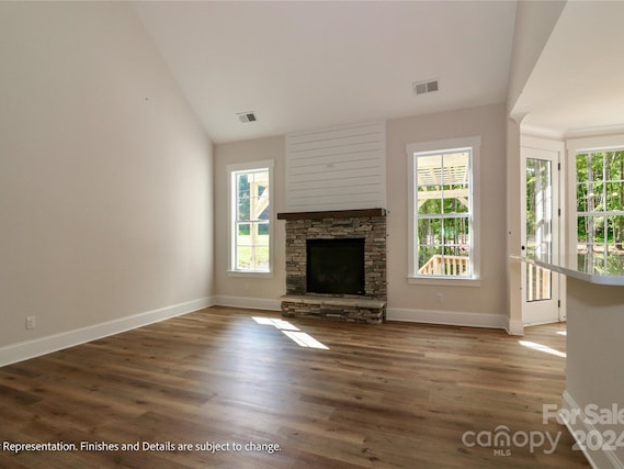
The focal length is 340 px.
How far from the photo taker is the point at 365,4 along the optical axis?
369cm

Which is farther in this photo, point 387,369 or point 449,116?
point 449,116

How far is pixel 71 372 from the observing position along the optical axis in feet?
9.68

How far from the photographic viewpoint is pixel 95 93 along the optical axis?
3992 millimetres

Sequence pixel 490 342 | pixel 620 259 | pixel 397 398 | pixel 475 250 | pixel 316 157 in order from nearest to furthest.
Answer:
1. pixel 620 259
2. pixel 397 398
3. pixel 490 342
4. pixel 475 250
5. pixel 316 157

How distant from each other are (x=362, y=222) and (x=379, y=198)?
0.43m

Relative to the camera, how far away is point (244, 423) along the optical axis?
2120mm

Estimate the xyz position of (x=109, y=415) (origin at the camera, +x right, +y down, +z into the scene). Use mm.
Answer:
(-1345, 1199, 2219)

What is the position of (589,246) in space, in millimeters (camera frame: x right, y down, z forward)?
(3787, 166, 4720)

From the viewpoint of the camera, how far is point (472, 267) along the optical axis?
4.62 m

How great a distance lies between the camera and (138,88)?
4556mm

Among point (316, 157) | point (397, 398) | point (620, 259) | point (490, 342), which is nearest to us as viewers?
point (620, 259)

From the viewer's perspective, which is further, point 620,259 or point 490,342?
point 490,342

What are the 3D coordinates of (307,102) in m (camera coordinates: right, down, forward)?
(-0.07, -1.93, 4.98)

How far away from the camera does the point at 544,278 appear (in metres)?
4.82

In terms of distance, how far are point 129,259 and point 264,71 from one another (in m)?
3.12

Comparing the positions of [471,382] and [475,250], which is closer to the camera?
[471,382]

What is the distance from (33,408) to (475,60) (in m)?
5.30

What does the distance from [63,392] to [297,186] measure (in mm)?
3929

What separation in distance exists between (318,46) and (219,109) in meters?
1.98

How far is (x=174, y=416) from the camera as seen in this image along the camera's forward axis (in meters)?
2.20

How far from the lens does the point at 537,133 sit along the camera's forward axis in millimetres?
4614

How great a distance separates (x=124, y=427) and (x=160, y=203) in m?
3.47
